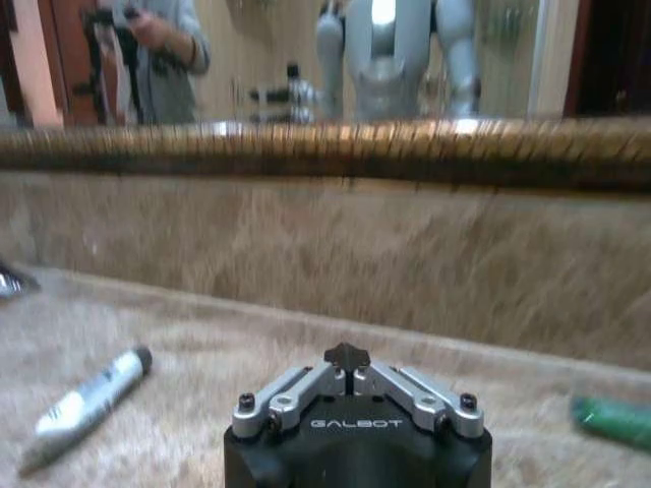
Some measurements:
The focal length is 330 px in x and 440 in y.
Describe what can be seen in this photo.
A black and silver gripper reaches over a mottled beige counter, with a pale tube that has a dark cap on the left and a green object on the right. Behind the counter is a mirror with an ornate gold-coloured frame. The mirror reflects part of a pale robot and a person in a grey top holding something dark.
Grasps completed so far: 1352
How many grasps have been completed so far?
1352 grasps
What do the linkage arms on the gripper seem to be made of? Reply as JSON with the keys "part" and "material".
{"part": "gripper linkage arms", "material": "metal"}
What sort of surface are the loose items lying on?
They are lying on a mottled beige, stone-like counter.
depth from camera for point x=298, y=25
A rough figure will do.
277 cm
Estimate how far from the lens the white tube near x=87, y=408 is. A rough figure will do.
27 cm
